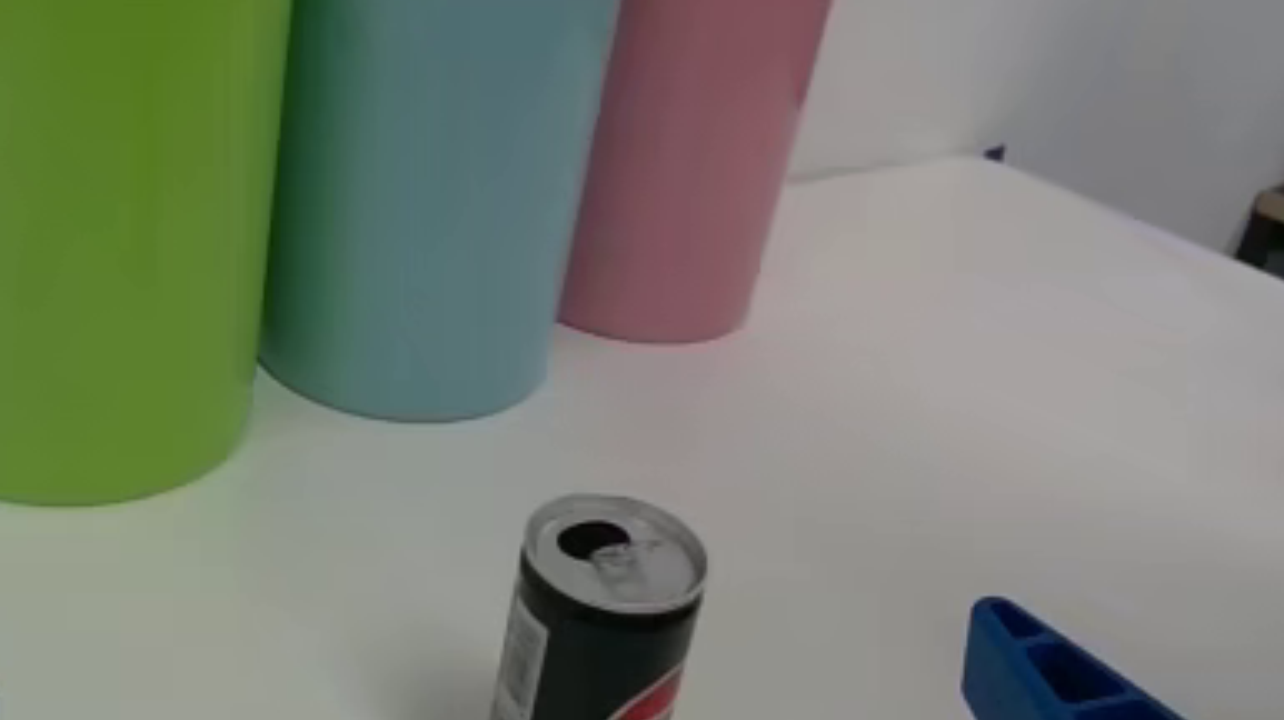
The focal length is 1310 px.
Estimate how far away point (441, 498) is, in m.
0.558
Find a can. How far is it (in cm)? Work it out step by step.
Pixel: (588, 681)
Opposite edges: (496, 669), (673, 704)
Size in pixels = sqrt((673 - 496)^2 + (704 - 669)^2) = 180 px
Real size ≈ 5.1 cm
Depth = focal length * real size / size in pixels = 1310 * 5.1 / 180 = 37.1 cm
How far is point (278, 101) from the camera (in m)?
0.515
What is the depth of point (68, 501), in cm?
51.6
